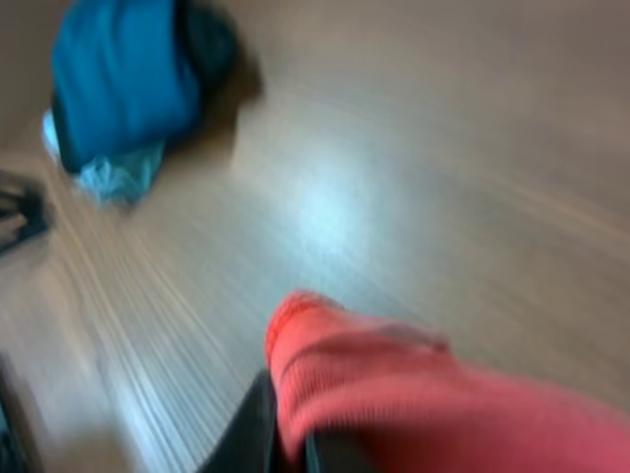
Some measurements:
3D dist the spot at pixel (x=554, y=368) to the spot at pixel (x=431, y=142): 22.2 centimeters
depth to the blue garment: 47.5 centimeters
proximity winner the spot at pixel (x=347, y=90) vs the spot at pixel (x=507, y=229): The spot at pixel (x=507, y=229)
